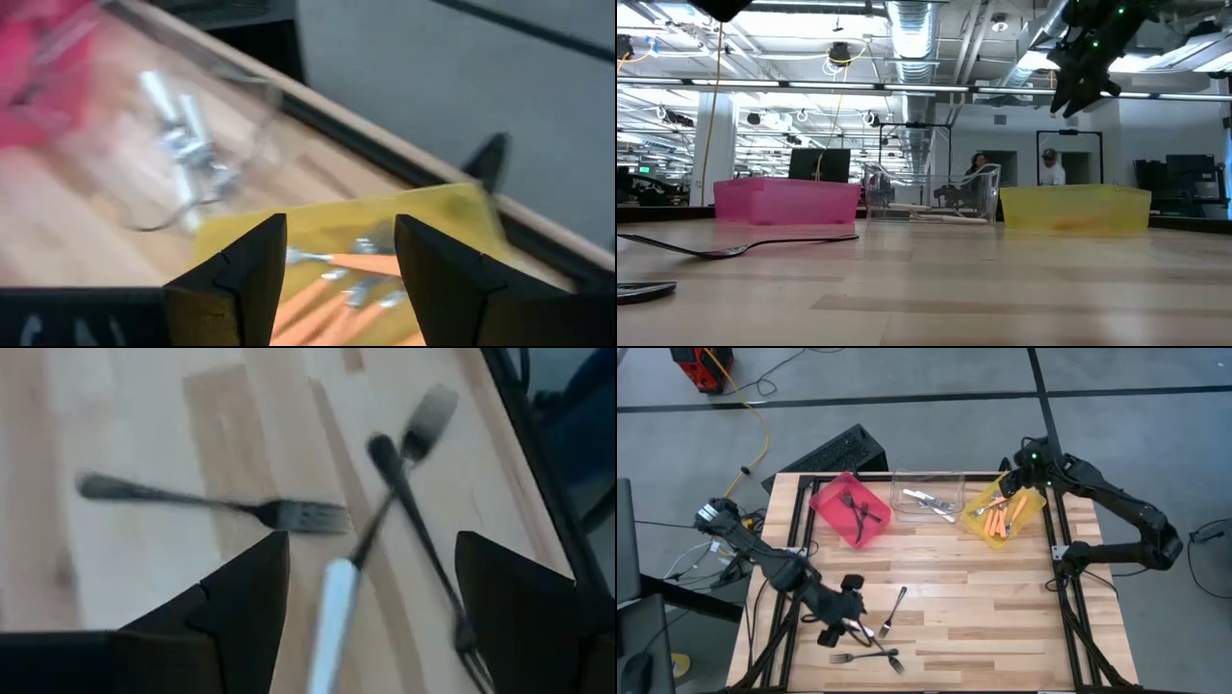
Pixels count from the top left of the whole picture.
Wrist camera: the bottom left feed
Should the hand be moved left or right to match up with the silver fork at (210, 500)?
left

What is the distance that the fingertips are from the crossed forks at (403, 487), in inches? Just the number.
7

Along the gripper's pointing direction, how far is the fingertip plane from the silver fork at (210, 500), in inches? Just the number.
6

